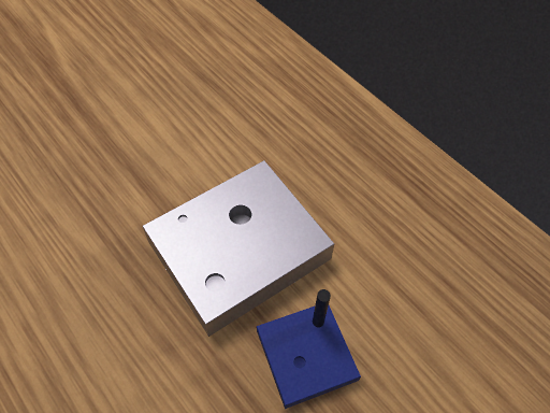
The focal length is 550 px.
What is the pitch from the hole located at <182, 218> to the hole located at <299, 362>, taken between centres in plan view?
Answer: Approximately 164 mm
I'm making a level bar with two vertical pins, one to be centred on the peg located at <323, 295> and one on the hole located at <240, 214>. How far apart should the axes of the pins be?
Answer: Approximately 118 mm
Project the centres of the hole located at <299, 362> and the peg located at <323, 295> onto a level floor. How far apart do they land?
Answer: Approximately 39 mm
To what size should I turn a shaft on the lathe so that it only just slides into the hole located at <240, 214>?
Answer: Approximately 21 mm
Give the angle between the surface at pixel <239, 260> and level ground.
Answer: Approximately 0°
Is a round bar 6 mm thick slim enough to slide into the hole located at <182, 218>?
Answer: Yep
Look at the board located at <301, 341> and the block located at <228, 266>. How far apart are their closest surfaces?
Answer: Approximately 19 mm
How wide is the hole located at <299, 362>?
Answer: Approximately 10 mm
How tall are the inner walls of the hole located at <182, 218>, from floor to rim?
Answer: Approximately 3 mm
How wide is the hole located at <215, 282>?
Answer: Approximately 17 mm
